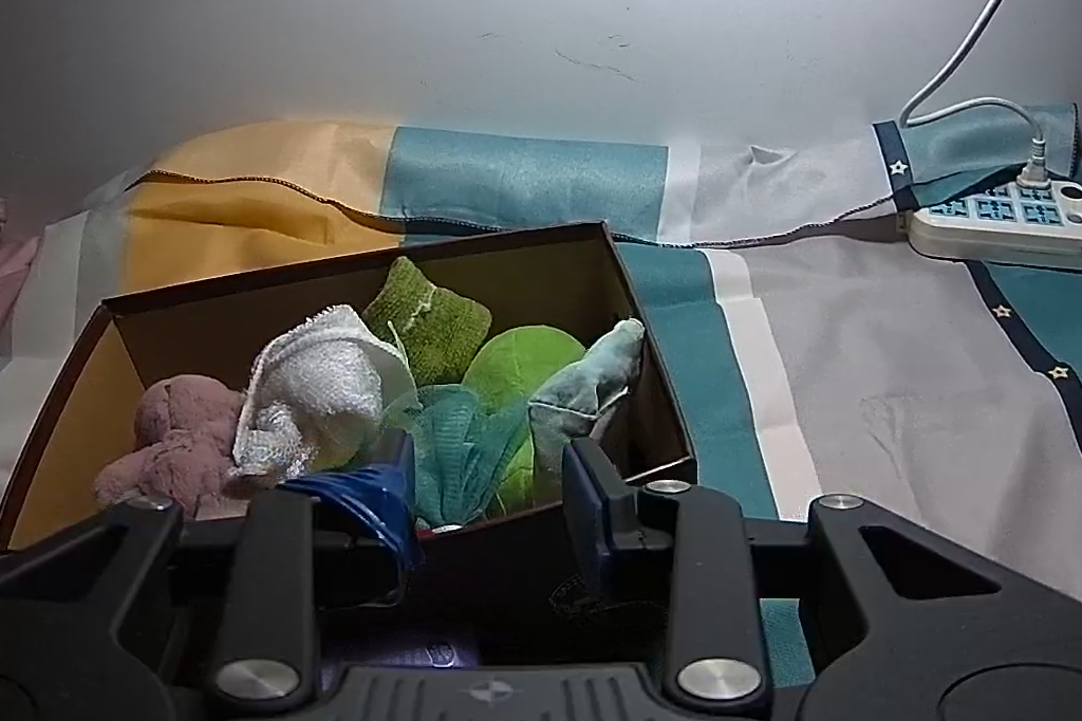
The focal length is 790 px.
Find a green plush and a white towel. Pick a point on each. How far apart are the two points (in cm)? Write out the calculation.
Green plush: pixel (515, 358), depth ≈ 42.5 cm
White towel: pixel (321, 387), depth ≈ 35.8 cm
Gap across the image ≈ 9.1 cm
Depth gap = 42.5 - 35.8 = 6.7 cm
Total distance = sqrt(gap across the image^2 + depth gap^2) = sqrt(9.1^2 + 6.7^2) = 11.3 cm
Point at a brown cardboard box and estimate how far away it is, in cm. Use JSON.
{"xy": [561, 277], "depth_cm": 48.1}
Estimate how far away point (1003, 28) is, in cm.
58.3
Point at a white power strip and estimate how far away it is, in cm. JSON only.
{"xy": [1020, 225], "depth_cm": 51.8}
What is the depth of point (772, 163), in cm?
65.3
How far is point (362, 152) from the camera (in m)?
0.67
